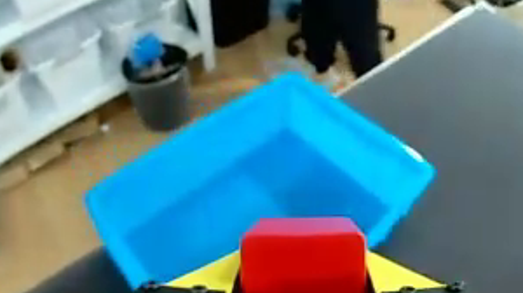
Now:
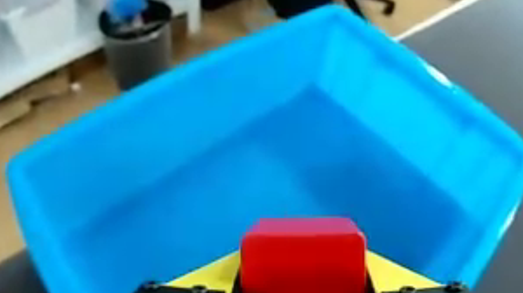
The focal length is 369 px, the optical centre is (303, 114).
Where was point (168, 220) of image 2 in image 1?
[188, 225]
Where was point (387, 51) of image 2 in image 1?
[328, 102]
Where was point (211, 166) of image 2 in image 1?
[215, 189]
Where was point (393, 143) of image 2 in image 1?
[344, 165]
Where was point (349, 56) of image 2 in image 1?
[307, 106]
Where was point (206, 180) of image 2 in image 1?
[212, 198]
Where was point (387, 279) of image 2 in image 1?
on the gripper
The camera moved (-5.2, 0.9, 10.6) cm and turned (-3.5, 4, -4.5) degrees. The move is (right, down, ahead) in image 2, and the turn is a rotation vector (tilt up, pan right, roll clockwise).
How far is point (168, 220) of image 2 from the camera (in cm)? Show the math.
Match in image 1: (188, 225)
Lens distortion: too large to triangulate
Depth by eye ≈ 19.4 cm
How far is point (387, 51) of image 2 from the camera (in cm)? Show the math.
Match in image 1: (328, 102)
Lens distortion: small
Corrected for the turn = (328, 102) rotated by (3.5, -4, 4.5) degrees = (304, 80)
Shift in x = 304 − 387 = -83 px
Pixels from centre = 304 − 303 = 1 px
Depth = (focal length × move right − pixels from centre × move ahead) ÷ shift = (369 × (-5.2) − 1 × 10.6) ÷ (-83) = (-1918.8 − 10.6) ÷ (-83) = -1929.4 ÷ (-83) = 23.2 cm
